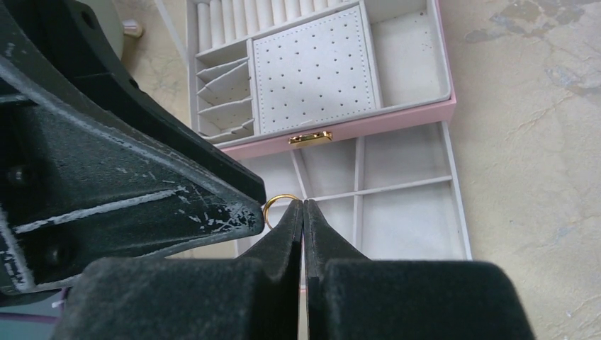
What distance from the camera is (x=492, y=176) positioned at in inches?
10.67

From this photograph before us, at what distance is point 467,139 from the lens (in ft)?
0.924

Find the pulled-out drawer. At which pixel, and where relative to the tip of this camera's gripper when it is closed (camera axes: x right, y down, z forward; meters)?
[459, 205], offset (0.127, 0.010, 0.100)

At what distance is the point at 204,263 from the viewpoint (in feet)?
0.111

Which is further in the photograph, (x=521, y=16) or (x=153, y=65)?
(x=153, y=65)

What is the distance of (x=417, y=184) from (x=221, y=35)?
0.781ft

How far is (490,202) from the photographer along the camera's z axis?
0.270 meters

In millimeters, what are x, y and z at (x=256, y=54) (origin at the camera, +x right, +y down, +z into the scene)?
(-46, -111, 283)

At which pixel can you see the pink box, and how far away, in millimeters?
[397, 119], 239 millimeters

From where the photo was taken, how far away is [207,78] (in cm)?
30.4

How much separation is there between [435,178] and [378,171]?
0.056m

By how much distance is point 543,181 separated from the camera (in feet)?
0.844

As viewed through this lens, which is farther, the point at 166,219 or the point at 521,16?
the point at 521,16

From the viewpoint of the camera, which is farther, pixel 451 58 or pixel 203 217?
pixel 451 58

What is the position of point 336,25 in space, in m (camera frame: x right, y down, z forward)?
(0.026, -0.127, 0.259)

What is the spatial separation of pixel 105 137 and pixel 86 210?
1.11 inches

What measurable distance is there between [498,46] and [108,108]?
315 mm

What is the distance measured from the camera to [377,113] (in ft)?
0.763

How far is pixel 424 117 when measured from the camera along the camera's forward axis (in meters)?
0.241

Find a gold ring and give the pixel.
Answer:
(280,209)
